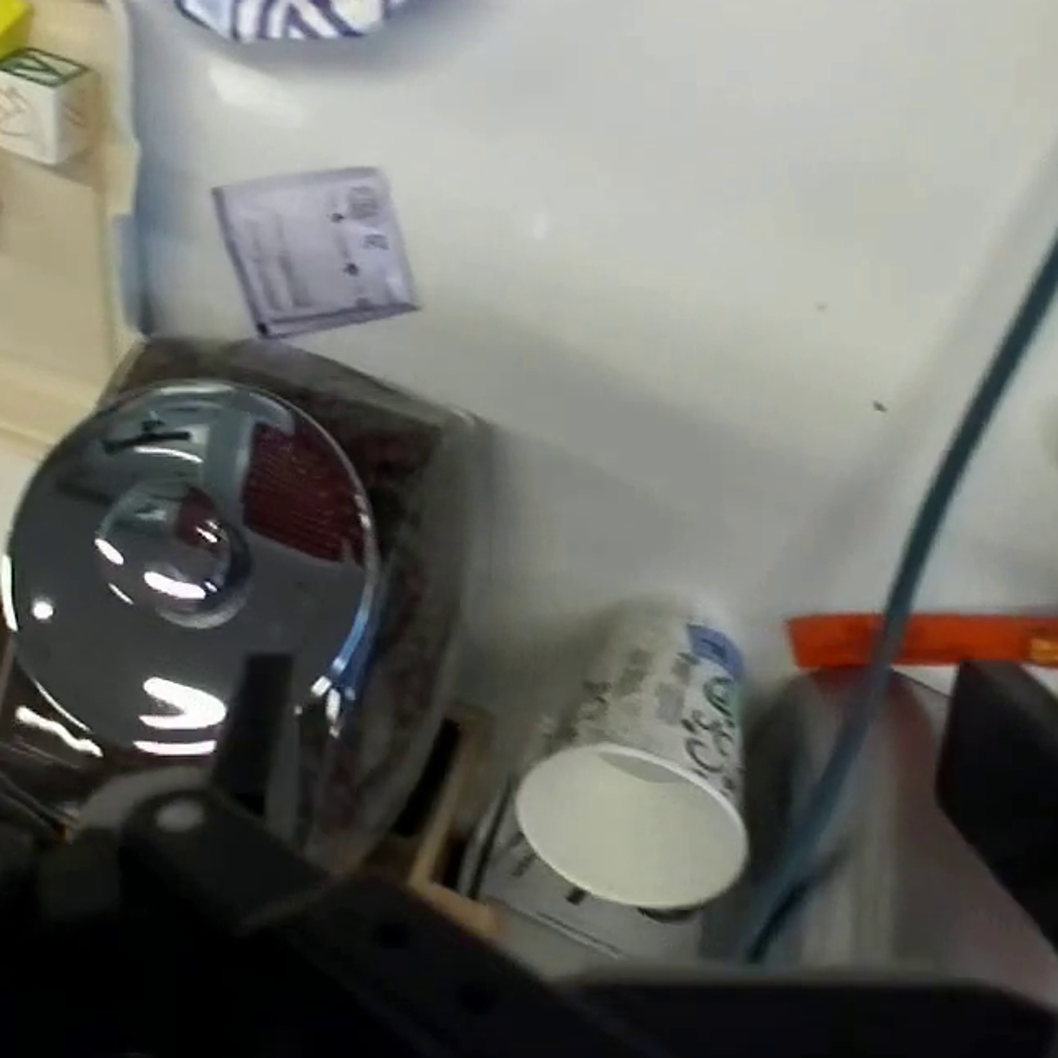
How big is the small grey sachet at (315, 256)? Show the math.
True size ≈ 6.5 cm
Edges: (299, 173), (330, 330)
Size in pixels = √((330 - 299)² + (330 - 173)²) = 160 px
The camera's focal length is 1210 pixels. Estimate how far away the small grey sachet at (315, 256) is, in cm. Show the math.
Depth = focal length · true size / size in pixels = 1210 · 6.5 / 160 = 49.2 cm
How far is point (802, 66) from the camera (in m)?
0.390
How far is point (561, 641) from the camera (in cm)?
57.6
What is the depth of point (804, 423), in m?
0.464
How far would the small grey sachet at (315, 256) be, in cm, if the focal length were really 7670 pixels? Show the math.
Depth = focal length · true size / size in pixels = 7670 · 6.5 / 160 = 311.6 cm
